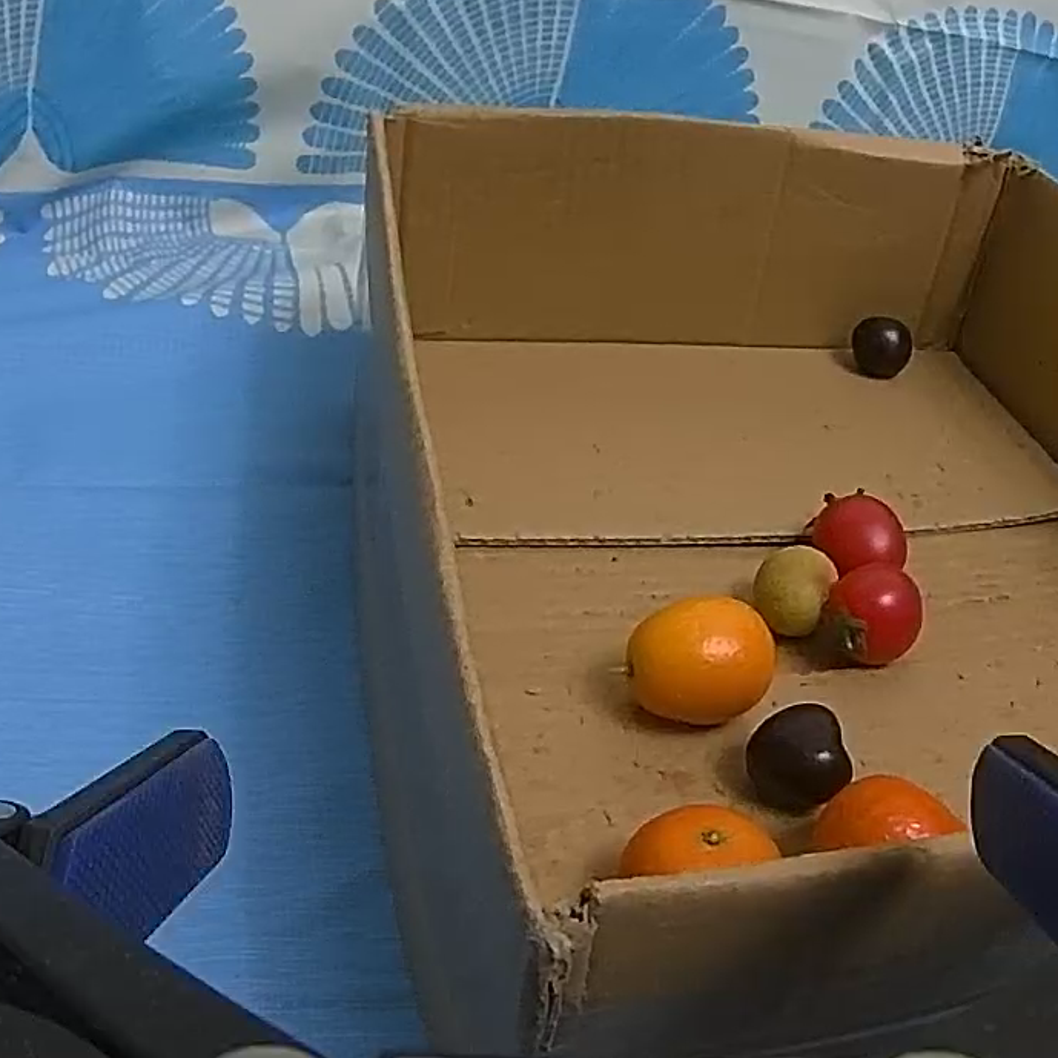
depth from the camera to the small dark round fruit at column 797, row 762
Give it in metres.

Approximately 0.294 m.

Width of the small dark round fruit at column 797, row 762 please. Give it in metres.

Approximately 0.027 m.

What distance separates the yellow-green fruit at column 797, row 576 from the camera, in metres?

Approximately 0.361 m.

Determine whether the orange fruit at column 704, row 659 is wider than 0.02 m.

Yes.

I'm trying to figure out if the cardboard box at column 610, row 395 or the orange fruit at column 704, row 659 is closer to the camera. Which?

The orange fruit.

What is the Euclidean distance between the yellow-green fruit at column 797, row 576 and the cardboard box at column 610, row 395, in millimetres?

Approximately 137 mm.

